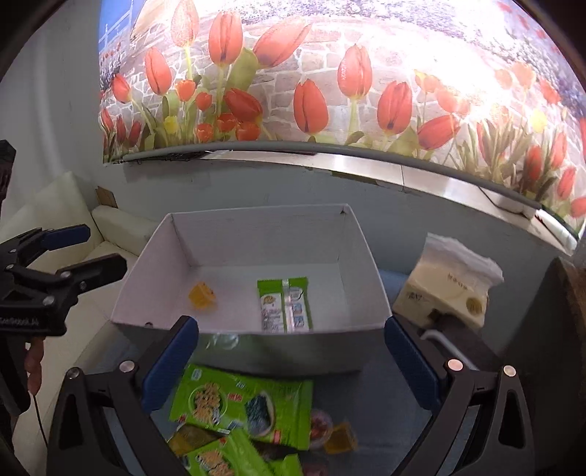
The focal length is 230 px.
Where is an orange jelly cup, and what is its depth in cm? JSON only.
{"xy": [202, 295], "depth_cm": 31.7}
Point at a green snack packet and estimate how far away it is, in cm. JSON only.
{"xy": [285, 309], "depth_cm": 30.5}
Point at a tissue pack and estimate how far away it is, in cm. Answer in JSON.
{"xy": [451, 282], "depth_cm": 24.6}
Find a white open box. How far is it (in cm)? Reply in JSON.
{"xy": [366, 253], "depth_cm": 25.0}
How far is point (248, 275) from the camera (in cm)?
37.9
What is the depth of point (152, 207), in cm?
71.8
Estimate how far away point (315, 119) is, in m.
0.34
